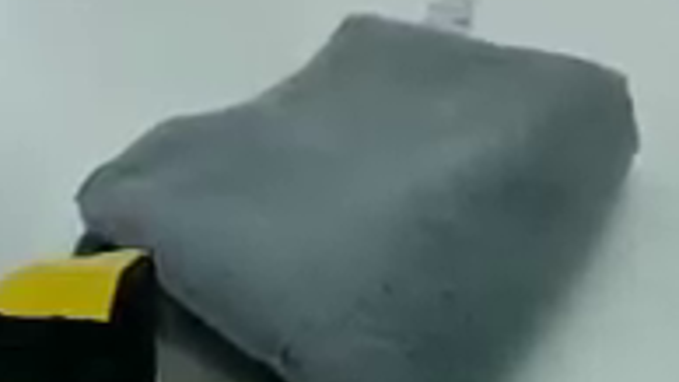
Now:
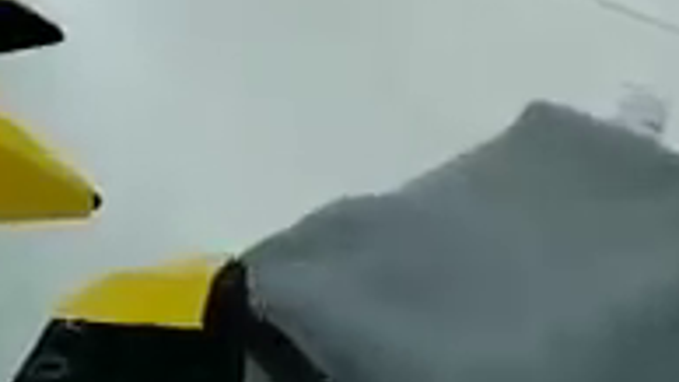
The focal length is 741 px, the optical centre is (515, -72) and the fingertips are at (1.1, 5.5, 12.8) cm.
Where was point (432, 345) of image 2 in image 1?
[256, 239]
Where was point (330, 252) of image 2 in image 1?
[160, 168]
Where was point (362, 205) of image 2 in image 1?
[192, 123]
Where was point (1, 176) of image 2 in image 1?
out of view
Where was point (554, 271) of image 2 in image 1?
[374, 160]
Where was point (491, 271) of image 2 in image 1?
[310, 167]
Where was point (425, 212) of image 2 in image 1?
[251, 121]
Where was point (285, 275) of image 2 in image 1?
[117, 193]
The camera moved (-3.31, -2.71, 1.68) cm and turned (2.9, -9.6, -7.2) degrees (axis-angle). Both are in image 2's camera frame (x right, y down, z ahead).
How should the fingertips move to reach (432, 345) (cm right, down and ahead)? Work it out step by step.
Match in image 1: (256, 239)
Lens distortion: too large to triangulate
Depth by eye ≈ 20.1 cm
Right of the camera ≈ -2.5 cm
Down from the camera ≈ 12.8 cm
From the fingertips = (right, down, depth) − fingertips = (-2.5, 12.8, 20.1) − (1.1, 5.5, 12.8) = (-3.6, 7.3, 7.3) cm
Is that point where the fingertips would close? no
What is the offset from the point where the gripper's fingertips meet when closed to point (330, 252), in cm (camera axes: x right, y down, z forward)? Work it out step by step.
Match in image 1: (160, 168)
Lens distortion: too large to triangulate
Depth by eye ≈ 23.6 cm
Right of the camera ≈ -6.5 cm
Down from the camera ≈ 11.3 cm
From the fingertips = (right, down, depth) − fingertips = (-6.5, 11.3, 23.6) − (1.1, 5.5, 12.8) = (-7.6, 5.8, 10.8) cm
Is that point where the fingertips would close? no
